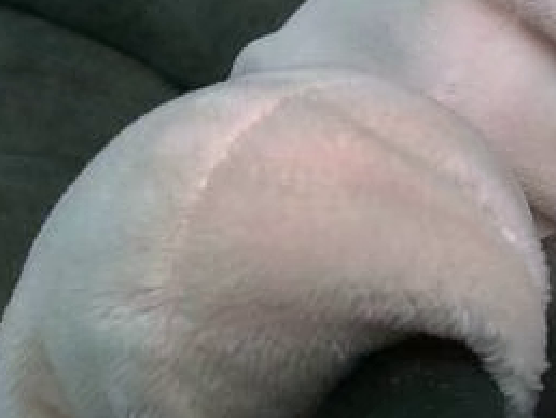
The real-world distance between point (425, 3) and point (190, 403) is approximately 0.063 metres.
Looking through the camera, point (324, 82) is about 0.076 metres away.
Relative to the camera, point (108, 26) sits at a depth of 0.523 metres.
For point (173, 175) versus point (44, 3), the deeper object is point (44, 3).
